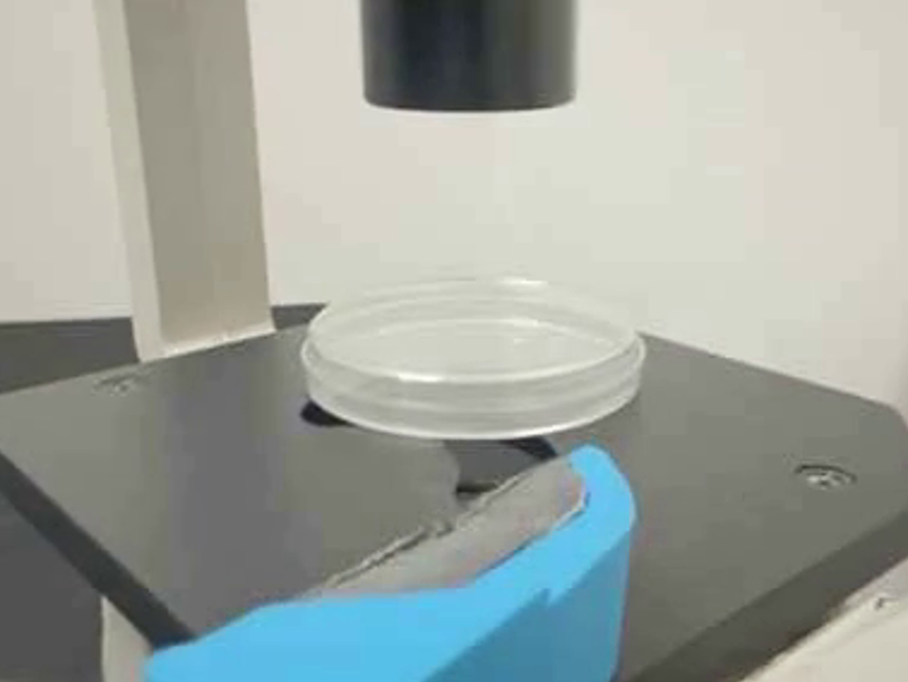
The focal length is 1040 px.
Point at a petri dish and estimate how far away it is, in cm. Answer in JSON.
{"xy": [472, 356], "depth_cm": 24.4}
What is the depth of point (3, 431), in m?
0.241
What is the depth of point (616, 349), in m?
0.245
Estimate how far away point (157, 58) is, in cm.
30.1
